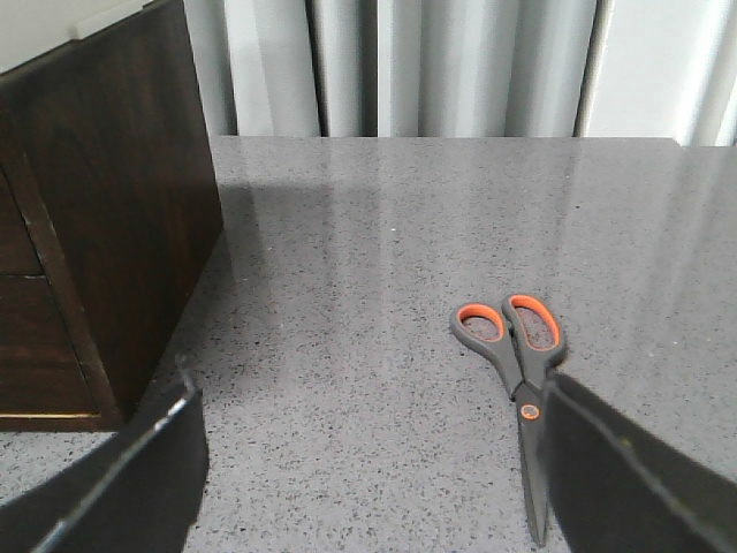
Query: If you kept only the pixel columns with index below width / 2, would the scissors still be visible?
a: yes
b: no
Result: b
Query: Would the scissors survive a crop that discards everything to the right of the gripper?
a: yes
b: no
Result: b
